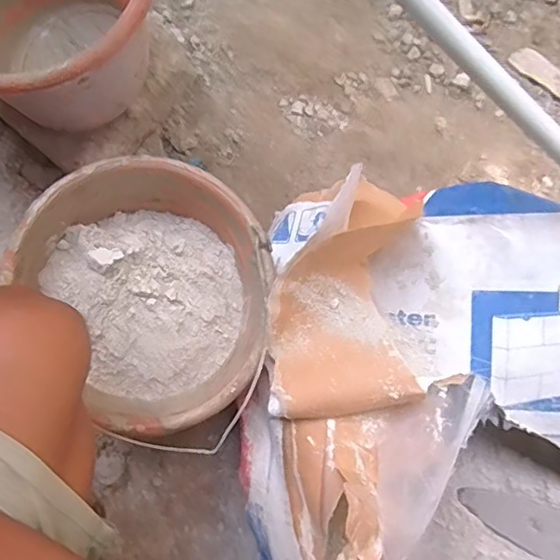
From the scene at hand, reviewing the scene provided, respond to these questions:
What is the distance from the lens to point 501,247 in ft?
1.653

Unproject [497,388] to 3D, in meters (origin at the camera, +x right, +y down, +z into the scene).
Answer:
(0.185, 0.094, 0.503)

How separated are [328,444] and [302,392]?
1.93 inches

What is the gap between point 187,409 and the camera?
48.0 centimetres

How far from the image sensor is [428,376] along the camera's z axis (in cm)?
50.5

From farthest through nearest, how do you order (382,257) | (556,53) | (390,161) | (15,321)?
(556,53)
(390,161)
(382,257)
(15,321)

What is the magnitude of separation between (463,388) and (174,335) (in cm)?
25.8

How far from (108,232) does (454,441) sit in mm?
364

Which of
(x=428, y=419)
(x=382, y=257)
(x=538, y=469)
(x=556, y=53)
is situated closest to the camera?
(x=428, y=419)

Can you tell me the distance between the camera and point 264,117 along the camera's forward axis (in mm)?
699

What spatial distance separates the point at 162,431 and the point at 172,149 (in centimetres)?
35.2

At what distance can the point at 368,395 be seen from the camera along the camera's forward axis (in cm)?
47.4

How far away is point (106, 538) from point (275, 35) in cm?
62.8

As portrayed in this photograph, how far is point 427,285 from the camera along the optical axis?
1.696 feet

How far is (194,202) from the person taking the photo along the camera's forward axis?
544mm

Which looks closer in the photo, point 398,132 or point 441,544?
point 441,544

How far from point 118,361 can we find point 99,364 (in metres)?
0.020

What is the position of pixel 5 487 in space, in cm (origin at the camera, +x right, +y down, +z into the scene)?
(-15.1, 11.5, 28.9)

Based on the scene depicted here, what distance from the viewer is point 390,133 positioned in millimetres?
699

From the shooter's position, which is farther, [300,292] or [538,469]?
[538,469]

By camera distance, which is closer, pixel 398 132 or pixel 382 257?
pixel 382 257

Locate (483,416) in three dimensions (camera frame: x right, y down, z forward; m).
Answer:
(0.177, 0.121, 0.514)

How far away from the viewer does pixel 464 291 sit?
51.0 centimetres
